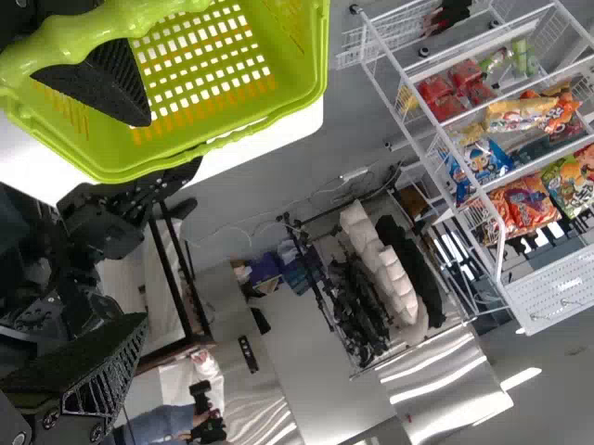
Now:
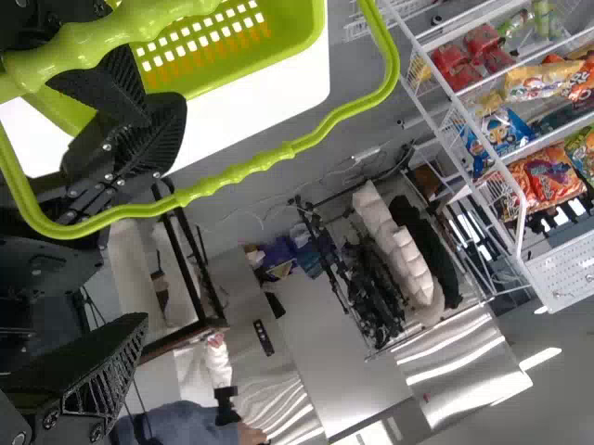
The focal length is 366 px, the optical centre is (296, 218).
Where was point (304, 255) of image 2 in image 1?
[291, 271]
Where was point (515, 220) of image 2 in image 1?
[495, 244]
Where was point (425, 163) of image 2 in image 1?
[411, 184]
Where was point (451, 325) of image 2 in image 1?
[435, 344]
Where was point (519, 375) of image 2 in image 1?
[500, 394]
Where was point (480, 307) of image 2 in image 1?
[463, 326]
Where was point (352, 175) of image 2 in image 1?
[340, 194]
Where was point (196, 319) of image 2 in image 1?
[182, 335]
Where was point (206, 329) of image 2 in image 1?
[192, 346]
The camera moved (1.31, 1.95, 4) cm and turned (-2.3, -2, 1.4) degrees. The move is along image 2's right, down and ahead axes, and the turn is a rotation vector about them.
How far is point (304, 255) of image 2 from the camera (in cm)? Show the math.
In image 1: (291, 271)
Lens distortion: small
Without the rotation = (291, 271) rotated by (2.3, 2, -1.4) degrees = (305, 256)
Parallax in x = 305 − 304 = 1 px, too small to triangulate
Depth ≈ 419.5 cm
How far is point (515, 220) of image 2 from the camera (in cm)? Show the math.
In image 1: (495, 244)
Lens distortion: small
Without the rotation = (495, 244) rotated by (2.3, 2, -1.4) degrees = (512, 225)
Parallax in y = 225 − 220 = 5 px, too small to triangulate
Depth ≈ 133.5 cm
